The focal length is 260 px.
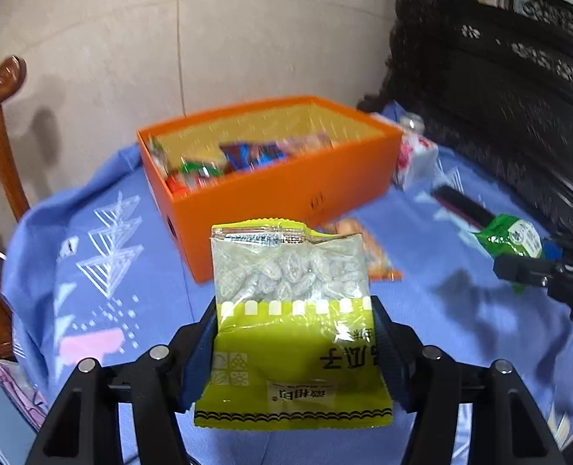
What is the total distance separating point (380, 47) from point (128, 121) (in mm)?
611

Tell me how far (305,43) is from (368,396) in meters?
0.596

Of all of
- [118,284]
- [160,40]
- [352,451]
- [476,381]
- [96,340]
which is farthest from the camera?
[160,40]

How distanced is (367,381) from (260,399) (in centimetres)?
4.3

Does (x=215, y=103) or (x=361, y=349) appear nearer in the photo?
(x=361, y=349)

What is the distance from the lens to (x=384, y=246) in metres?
0.330

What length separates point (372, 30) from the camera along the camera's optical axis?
48.0 centimetres

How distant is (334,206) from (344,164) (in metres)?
0.063

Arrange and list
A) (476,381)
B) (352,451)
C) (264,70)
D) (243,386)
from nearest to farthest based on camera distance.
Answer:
(476,381)
(243,386)
(352,451)
(264,70)

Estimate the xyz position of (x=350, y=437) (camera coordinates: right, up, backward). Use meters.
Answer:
(0.051, -0.168, -0.162)

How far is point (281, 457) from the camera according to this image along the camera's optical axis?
0.492 ft

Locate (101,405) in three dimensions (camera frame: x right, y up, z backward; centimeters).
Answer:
(-5.6, -5.2, -5.1)

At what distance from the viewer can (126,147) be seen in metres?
0.429

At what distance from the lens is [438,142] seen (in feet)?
1.750

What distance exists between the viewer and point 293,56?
46.6 cm

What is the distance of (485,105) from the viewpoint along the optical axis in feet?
1.361

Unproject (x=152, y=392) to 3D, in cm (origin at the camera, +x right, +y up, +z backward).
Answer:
(-3.9, -4.5, -5.8)

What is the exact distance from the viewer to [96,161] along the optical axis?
41.3 cm

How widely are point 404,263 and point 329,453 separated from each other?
0.780 ft

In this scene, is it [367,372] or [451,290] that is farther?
[451,290]

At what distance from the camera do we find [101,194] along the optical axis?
39.6cm

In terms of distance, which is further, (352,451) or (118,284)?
(118,284)

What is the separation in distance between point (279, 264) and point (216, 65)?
0.468 metres
